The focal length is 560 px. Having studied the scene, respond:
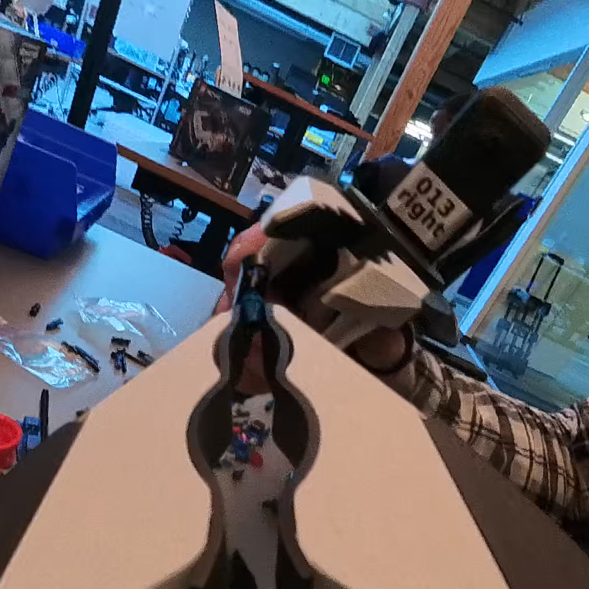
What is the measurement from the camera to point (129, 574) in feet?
0.209

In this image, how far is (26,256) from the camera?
21.19 inches

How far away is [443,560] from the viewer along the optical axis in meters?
0.068

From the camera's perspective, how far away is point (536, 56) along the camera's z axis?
5.499 meters

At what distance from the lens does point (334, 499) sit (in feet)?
0.253

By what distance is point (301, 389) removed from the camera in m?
0.101
